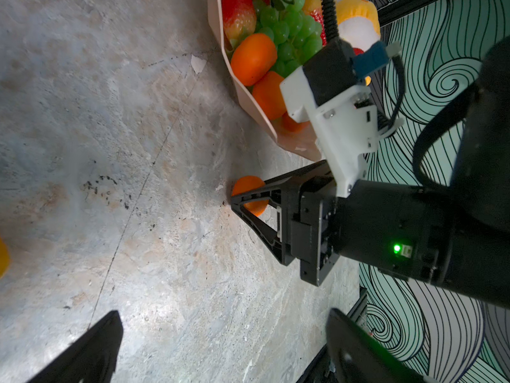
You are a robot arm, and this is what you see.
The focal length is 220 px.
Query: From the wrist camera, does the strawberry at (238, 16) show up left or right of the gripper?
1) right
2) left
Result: 1
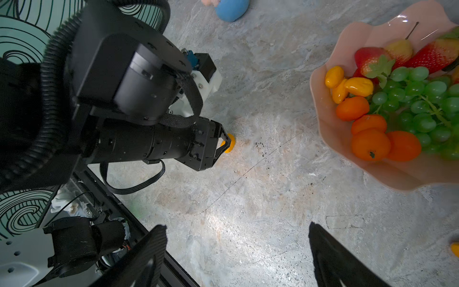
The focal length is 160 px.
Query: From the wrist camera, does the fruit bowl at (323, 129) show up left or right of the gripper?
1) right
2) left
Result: 1
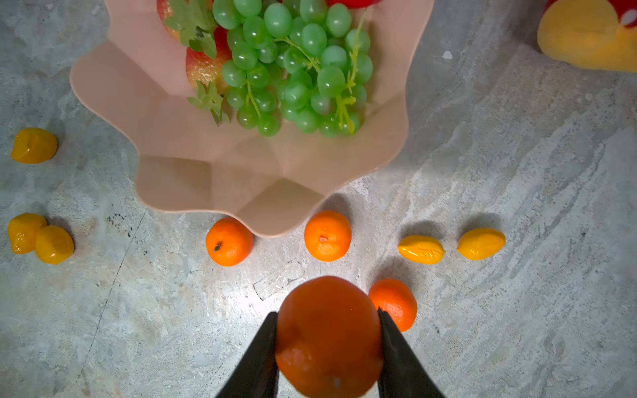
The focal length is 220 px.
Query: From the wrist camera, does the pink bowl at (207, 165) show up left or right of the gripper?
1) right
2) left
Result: 2
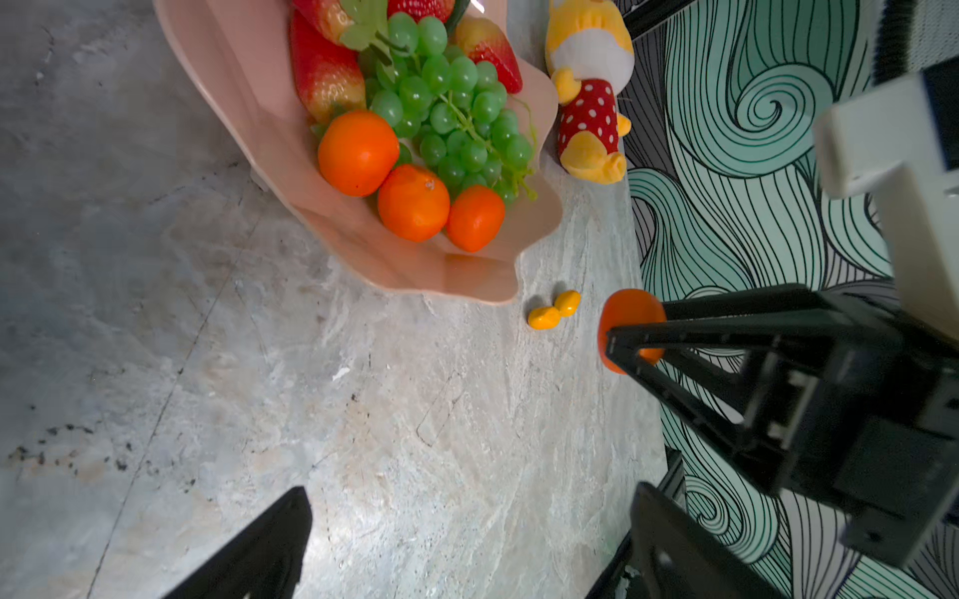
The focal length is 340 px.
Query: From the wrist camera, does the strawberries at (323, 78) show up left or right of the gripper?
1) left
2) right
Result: 1
